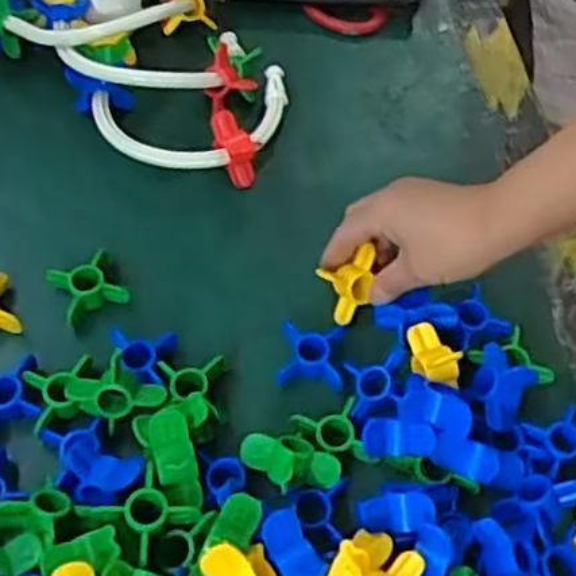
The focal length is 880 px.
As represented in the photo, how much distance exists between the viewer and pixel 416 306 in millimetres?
551

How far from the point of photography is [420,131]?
66.6 centimetres

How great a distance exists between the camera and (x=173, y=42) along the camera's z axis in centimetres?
67.0

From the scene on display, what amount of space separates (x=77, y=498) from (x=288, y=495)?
11.3 centimetres

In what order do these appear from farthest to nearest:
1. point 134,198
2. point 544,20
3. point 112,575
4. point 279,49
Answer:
1. point 544,20
2. point 279,49
3. point 134,198
4. point 112,575

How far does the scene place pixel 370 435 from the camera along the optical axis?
19.64 inches

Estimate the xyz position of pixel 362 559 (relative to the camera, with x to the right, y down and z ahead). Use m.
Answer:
(0.037, 0.135, 0.447)

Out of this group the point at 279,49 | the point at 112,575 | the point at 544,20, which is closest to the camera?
the point at 112,575

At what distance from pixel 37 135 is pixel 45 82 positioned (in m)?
0.05

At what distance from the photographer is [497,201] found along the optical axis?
47.3 centimetres

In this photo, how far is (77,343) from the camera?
1.866ft

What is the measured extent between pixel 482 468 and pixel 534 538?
0.05 metres

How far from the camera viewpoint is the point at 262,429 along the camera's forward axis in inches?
20.82

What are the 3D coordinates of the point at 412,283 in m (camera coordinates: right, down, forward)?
(0.076, -0.002, 0.533)

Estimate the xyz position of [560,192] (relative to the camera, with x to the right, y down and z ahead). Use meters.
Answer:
(0.141, -0.049, 0.446)

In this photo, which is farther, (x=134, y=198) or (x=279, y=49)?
(x=279, y=49)

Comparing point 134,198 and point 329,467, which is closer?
point 329,467

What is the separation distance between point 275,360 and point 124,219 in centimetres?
14.6

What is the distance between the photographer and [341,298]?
21.98 inches

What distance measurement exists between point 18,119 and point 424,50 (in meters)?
0.32

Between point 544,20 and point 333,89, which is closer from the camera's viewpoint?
point 333,89

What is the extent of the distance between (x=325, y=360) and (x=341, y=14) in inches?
12.33

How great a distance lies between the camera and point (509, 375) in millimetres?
505
